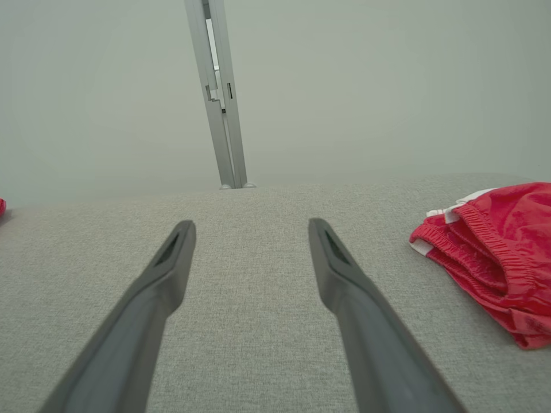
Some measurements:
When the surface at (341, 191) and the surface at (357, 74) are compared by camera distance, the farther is the surface at (357, 74).
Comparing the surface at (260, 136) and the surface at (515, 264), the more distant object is the surface at (260, 136).
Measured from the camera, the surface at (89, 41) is 601 millimetres away.
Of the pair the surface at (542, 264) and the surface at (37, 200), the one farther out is the surface at (37, 200).
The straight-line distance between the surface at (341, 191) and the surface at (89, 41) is 665 millimetres.
